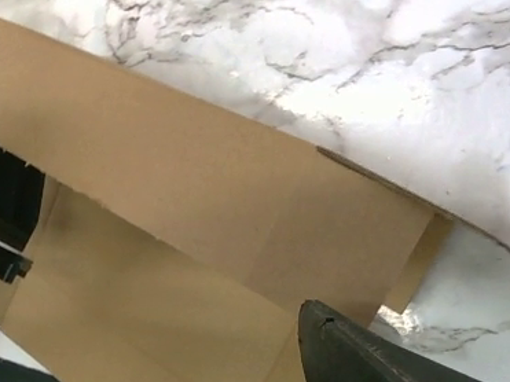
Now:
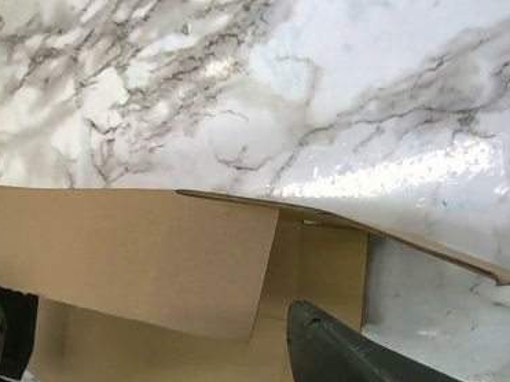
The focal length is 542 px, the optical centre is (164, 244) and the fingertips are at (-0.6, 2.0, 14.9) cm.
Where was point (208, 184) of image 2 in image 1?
[250, 89]
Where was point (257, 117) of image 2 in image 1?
[325, 21]
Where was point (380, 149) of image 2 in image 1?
[463, 80]
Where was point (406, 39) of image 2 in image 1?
out of view
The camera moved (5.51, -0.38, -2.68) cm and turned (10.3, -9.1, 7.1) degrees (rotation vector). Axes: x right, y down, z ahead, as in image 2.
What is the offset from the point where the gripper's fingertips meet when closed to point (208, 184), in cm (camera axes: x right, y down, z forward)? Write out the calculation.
Same point in image 1: (250, 89)
Lens distortion: small
With the camera's turn undone = (250, 89) rotated by (-10.3, 9.1, -7.1) degrees = (322, 172)
Shift in x = 322 - 208 = 114 px
Pixels from centre = 322 - 164 = 158 px
Depth = (focal length * move right - pixels from centre * move ahead) / shift = (542 * 5.51 - 158 * (-2.68)) / 114 = (2986.42 - (-423.44)) / 114 = 3409.86 / 114 = 29.9 cm
Right of the camera = (x - centre x) * depth / focal length = (208 - 164) * 29.9 / 542 = 2.4 cm
Down from the camera = (y - centre y) * depth / focal length = (184 - 244) * 29.9 / 542 = -3.3 cm
Offset = (right, down, depth) - fingertips = (2.4, -3.3, 29.9) - (-0.6, 2.0, 14.9) = (3.0, -5.3, 15.0) cm
Between the fingers? no
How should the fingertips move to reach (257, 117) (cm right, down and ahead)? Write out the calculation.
Same point in image 1: (325, 21)
Lens distortion: small
With the camera's turn undone = (325, 21) rotated by (-10.3, 9.1, -7.1) degrees = (388, 96)
Shift in x = 388 - 257 = 131 px
Pixels from centre = 388 - 164 = 224 px
Depth = (focal length * move right - pixels from centre * move ahead) / shift = (542 * 5.51 - 224 * (-2.68)) / 131 = (2986.42 - (-600.32)) / 131 = 3586.74 / 131 = 27.4 cm
Right of the camera = (x - centre x) * depth / focal length = (257 - 164) * 27.4 / 542 = 4.7 cm
Down from the camera = (y - centre y) * depth / focal length = (117 - 244) * 27.4 / 542 = -6.4 cm
Offset = (right, down, depth) - fingertips = (4.7, -6.4, 27.4) - (-0.6, 2.0, 14.9) = (5.3, -8.4, 12.5) cm
Between the fingers? no
